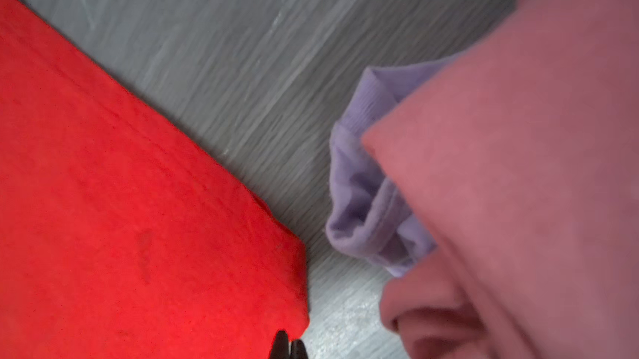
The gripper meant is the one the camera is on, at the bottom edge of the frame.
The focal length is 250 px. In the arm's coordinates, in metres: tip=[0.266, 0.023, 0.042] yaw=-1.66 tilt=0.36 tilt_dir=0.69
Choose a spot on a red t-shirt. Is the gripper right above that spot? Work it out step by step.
Red t-shirt: pixel (109, 215)
Going straight down, the gripper lands at: (311, 302)
Gap right in the picture ≈ -0.114 m
Gap up in the picture ≈ 0.036 m
Picture right, in the arm's axes = (cos(yaw), sin(yaw)) = (cos(-1.66), sin(-1.66)) = (-0.089, -0.996)
Picture up, in the arm's axes = (-sin(yaw), cos(yaw)) = (0.996, -0.089)
Move = gap right × picture right + gap up × picture up = -0.114 × (-0.089, -0.996) + 0.036 × (0.996, -0.089) = (0.046, 0.110) m
Goal = tip + move = (0.266, 0.023) + (0.046, 0.110) = (0.312, 0.133) m
Distance to move = √(0.046² + 0.110²) = 0.119 m
Lined up (within 0.02 m)? 0.119 ≥ 0.02, so no
